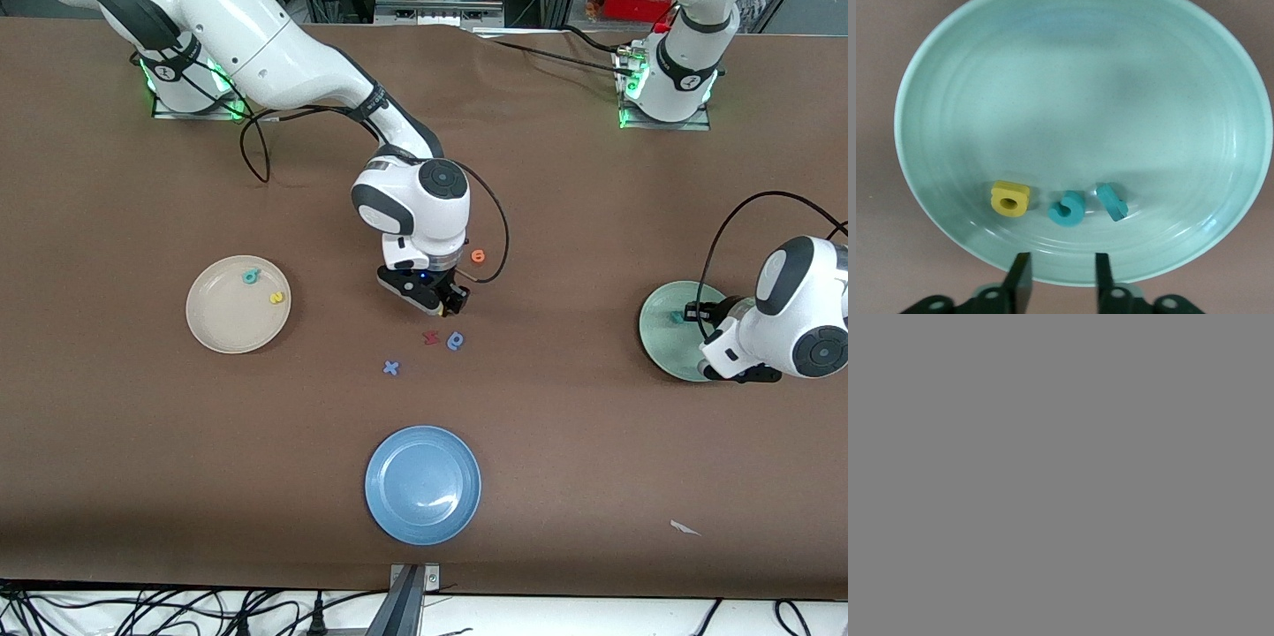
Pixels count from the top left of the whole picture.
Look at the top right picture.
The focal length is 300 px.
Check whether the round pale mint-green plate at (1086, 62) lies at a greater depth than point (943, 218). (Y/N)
N
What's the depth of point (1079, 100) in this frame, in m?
Estimated at 0.160 m.
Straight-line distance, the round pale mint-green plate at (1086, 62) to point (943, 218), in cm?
Straight line: 12.9 cm.
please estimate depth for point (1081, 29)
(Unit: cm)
13.8 cm, roughly.
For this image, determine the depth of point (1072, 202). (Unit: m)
Approximately 0.190 m.
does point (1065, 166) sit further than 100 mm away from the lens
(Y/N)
Y
